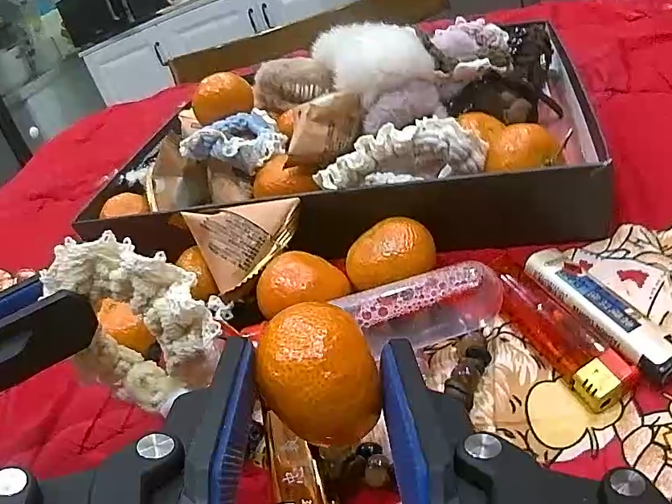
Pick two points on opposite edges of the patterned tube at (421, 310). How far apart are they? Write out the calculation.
Actual size ≈ 2.6 cm
Edges: (412, 277), (432, 346)
Apparent size = √((432 - 412)² + (346 - 277)²) = 72 px
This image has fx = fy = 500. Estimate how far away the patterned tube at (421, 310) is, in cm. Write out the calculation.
Depth = focal length · actual size / apparent size = 500 · 2.6 / 72 = 18.1 cm
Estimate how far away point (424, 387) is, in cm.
9.8
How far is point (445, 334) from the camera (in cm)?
16.9
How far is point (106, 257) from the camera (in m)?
0.133
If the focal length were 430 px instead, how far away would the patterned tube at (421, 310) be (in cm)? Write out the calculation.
Depth = focal length · actual size / apparent size = 430 · 2.6 / 72 = 15.5 cm
